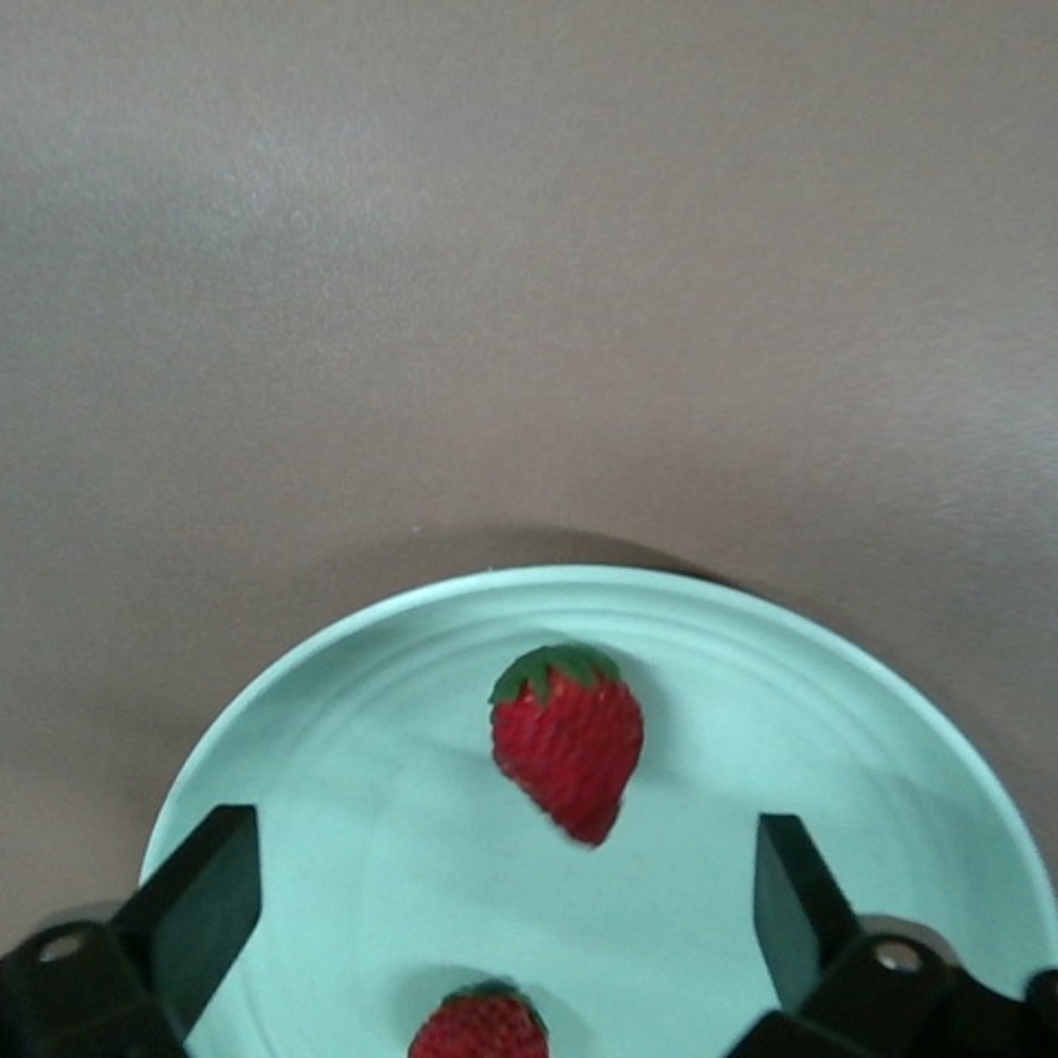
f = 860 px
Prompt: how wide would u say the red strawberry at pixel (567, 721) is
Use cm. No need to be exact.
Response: 3cm

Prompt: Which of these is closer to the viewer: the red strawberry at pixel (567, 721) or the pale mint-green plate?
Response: The red strawberry

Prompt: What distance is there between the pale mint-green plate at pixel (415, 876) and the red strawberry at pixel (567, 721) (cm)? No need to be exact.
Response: 6cm

